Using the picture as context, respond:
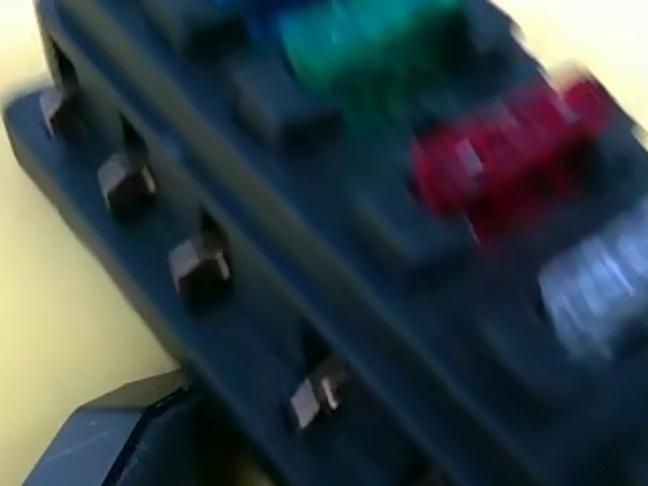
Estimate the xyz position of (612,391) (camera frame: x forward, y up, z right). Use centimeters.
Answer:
(6.4, -1.3, 2.5)

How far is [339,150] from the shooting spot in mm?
83

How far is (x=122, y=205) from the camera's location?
0.101 metres

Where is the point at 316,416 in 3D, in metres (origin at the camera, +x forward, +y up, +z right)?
(0.082, -0.018, -0.001)

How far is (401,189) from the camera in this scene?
3.01 inches

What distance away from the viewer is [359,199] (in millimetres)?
75

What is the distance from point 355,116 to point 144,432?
0.124 ft

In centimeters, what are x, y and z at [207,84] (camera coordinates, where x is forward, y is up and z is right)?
(8.9, 1.7, -1.2)

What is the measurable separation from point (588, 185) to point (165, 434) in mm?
49

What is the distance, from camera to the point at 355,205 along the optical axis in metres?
0.076

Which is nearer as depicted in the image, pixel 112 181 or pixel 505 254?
pixel 505 254

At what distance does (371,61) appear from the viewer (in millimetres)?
85

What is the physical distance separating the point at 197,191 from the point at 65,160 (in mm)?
26

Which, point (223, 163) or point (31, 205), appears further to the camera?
point (31, 205)

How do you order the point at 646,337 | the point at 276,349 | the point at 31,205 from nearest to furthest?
the point at 646,337
the point at 276,349
the point at 31,205

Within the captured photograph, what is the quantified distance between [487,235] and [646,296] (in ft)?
0.052

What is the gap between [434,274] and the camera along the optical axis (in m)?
0.072

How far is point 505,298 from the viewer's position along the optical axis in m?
0.070

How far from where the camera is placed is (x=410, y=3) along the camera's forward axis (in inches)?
3.47

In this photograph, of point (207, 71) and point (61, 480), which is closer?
point (61, 480)

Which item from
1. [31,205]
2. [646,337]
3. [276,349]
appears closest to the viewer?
[646,337]
